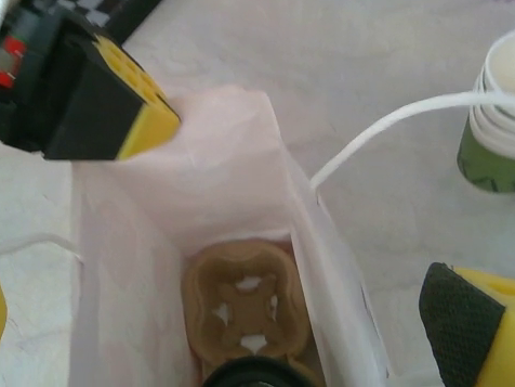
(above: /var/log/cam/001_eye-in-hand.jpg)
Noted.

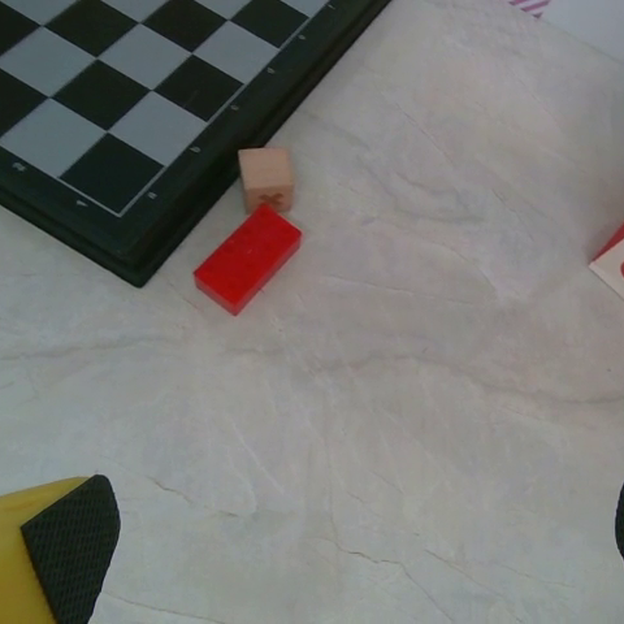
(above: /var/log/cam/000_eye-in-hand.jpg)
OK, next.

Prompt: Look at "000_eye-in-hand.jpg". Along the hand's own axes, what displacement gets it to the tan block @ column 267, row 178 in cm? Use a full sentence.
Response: Along the gripper's own axes, the tan block @ column 267, row 178 is offset from the fingertips by 5.9 centimeters to the left, 1.0 centimeters up and 24.8 centimeters forward.

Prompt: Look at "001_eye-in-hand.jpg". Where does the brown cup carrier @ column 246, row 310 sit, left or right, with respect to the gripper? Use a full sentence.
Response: Compared with the jaws, the brown cup carrier @ column 246, row 310 is off to the right.

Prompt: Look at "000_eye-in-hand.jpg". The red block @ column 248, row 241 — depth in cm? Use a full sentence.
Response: The estimated depth of the red block @ column 248, row 241 from the camera is 30.5 centimeters.

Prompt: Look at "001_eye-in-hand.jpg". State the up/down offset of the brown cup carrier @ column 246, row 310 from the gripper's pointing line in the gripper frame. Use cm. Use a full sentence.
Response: On the wrist cam picture, the brown cup carrier @ column 246, row 310 is away from where the fingers aim, vertically, by 24.2 centimeters down.

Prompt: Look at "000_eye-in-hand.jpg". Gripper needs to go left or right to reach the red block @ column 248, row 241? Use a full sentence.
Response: Relative to my fingers, the red block @ column 248, row 241 is on my left.

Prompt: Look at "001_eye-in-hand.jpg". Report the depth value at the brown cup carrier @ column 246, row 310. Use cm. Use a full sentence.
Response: The picture puts the brown cup carrier @ column 246, row 310 at a depth of 38.4 centimeters.

